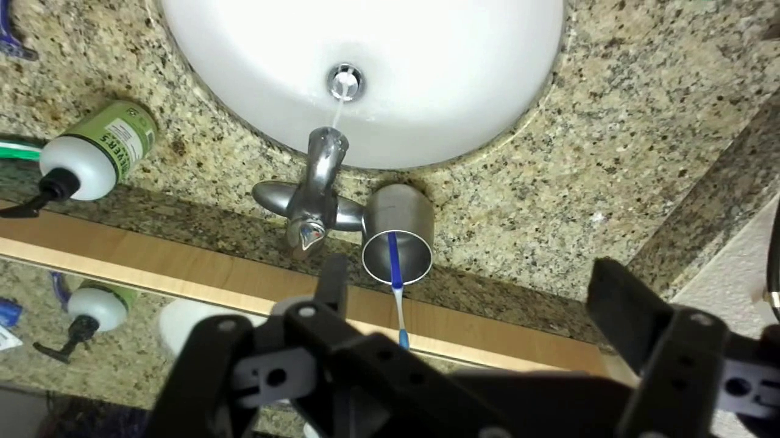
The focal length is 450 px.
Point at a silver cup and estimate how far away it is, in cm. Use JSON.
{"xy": [399, 210], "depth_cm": 50.7}
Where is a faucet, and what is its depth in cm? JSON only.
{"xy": [318, 212], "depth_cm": 53.6}
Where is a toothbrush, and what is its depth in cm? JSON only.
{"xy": [397, 281], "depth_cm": 50.8}
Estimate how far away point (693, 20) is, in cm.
44.3
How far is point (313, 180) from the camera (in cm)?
49.5
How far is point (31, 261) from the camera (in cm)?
47.6
